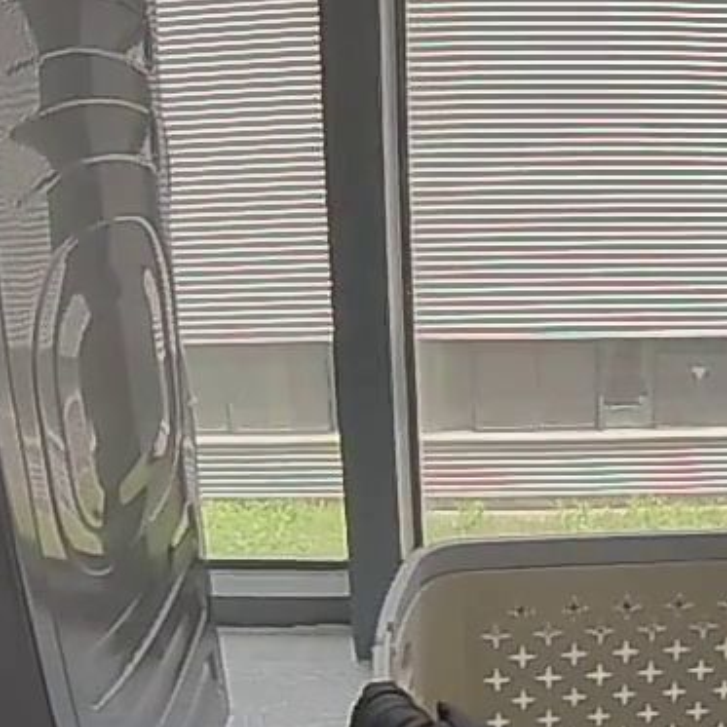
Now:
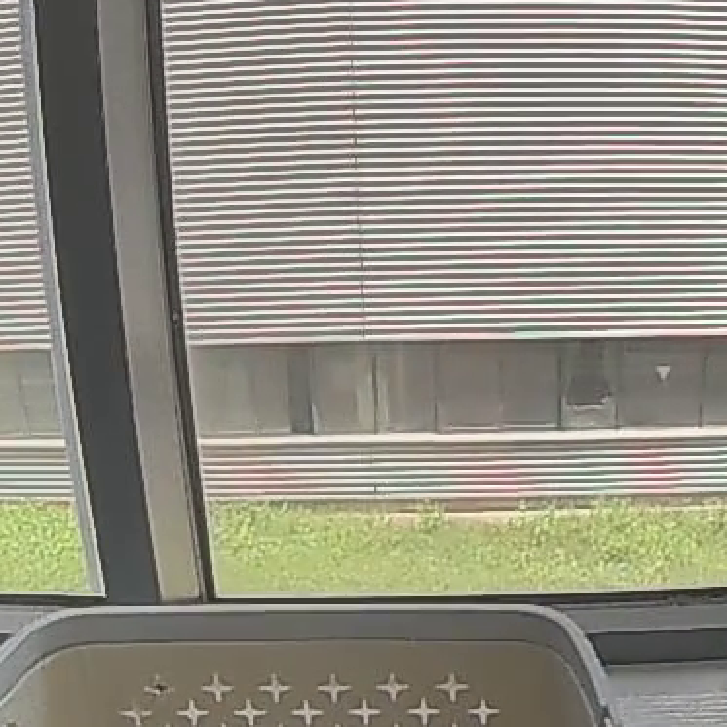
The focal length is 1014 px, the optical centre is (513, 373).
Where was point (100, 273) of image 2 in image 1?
[369, 248]
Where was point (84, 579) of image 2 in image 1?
[298, 544]
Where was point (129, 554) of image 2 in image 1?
[374, 514]
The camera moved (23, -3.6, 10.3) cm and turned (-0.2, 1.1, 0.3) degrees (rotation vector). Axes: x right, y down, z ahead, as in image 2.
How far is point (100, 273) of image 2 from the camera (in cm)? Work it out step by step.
Match in image 1: (369, 248)
Lens distortion: too large to triangulate
Depth by eye ≈ 94.6 cm
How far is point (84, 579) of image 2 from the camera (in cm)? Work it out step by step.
Match in image 1: (298, 544)
Lens distortion: too large to triangulate
Depth by eye ≈ 120.3 cm
